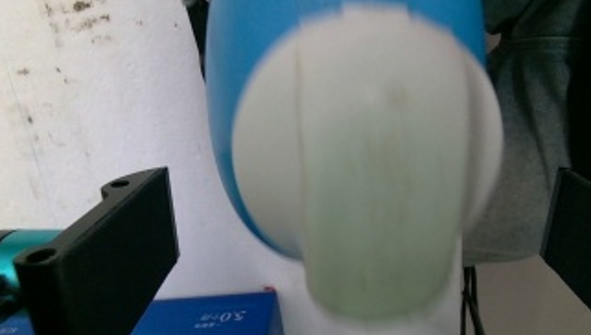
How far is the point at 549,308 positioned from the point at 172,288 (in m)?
1.173

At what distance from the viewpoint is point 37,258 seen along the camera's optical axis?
6.6cm

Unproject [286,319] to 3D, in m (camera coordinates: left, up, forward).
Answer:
(0.007, -0.122, 0.319)

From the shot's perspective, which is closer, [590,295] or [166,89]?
[590,295]

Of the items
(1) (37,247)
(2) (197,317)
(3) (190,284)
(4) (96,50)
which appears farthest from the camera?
(3) (190,284)

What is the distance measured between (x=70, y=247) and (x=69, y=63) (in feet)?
0.822

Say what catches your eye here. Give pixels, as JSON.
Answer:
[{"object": "round white cap", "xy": [367, 164]}]

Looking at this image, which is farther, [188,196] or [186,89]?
[188,196]

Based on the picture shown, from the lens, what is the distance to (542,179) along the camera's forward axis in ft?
1.239

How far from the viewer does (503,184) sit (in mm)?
390

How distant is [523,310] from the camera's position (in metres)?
1.095

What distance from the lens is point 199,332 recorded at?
275 mm

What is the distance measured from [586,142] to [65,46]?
1.407 ft

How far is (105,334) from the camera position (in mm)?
74

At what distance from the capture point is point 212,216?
0.976 ft

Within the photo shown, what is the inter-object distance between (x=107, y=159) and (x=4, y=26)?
10.3cm

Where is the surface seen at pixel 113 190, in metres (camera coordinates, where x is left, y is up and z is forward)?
(0.039, -0.005, 0.089)

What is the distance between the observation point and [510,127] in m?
0.392
